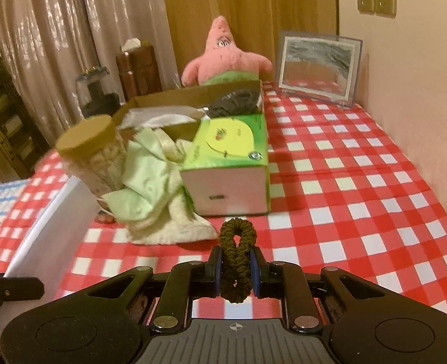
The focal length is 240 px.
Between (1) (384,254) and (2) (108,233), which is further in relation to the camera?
(2) (108,233)

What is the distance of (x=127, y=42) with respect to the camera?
43.29 inches

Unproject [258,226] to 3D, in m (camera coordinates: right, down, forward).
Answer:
(0.042, 0.054, 0.286)

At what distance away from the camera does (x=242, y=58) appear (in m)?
0.544

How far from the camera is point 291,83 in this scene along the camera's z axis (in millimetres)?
566

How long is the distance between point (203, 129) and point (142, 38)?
1.412 meters

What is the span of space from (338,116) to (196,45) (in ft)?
1.477

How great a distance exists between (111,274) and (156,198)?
4.46 inches

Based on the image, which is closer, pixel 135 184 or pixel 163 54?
pixel 135 184

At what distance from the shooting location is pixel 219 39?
22.32 inches

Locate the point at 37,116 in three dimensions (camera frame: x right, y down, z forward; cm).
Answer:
(-172.6, -62.7, 166.5)

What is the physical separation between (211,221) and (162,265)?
0.083 metres

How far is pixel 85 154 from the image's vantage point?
0.883 ft

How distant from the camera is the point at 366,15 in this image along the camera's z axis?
0.384 m

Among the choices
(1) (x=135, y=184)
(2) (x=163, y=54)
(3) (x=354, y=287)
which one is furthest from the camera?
(2) (x=163, y=54)

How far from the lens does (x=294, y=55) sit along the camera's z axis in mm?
531

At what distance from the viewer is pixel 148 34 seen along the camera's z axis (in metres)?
1.311
